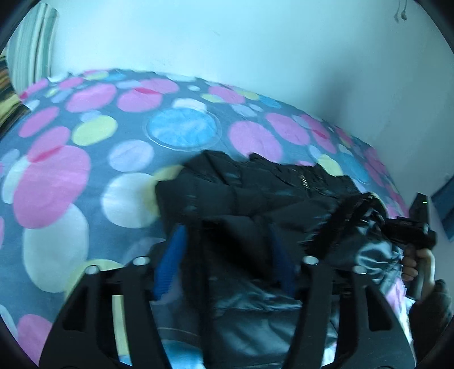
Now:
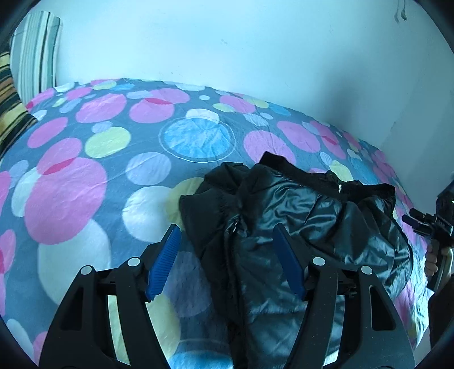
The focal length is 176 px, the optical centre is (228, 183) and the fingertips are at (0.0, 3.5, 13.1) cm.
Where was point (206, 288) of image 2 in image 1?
[178, 277]
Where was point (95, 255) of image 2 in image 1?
[74, 239]
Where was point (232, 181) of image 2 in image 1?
[212, 169]
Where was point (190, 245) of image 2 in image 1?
[163, 232]
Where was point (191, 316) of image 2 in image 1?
[162, 304]
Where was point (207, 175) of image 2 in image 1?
[187, 163]
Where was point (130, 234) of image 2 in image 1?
[108, 219]
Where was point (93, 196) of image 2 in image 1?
[76, 183]
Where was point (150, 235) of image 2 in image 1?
[126, 220]
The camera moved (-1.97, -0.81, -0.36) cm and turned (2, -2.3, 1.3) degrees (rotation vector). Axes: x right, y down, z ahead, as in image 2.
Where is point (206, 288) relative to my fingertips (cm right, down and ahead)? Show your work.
Match in image 1: (178, 277)
Lens distortion: too large to triangulate
Depth by eye ~ 16.8 cm
Right of the camera ~ -2.3 cm
Down from the camera ~ 11.5 cm
From the fingertips = (right, down, depth) - fingertips = (-2.3, 11.5, 16.8) - (0.0, 3.5, 13.1) = (-2.3, 8.0, 3.7) cm
If I closed now, would that point be between the fingertips? no
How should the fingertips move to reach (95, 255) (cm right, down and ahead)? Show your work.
Match in image 1: (74, 239)
Lens distortion: too large to triangulate
Depth by eye ~ 14.7 cm
Right of the camera ~ -15.3 cm
Down from the camera ~ 8.2 cm
From the fingertips = (right, down, depth) - fingertips = (-15.3, 8.2, 14.7) - (0.0, 3.5, 13.1) = (-15.3, 4.7, 1.6) cm
If I closed now, would that point be between the fingertips? no
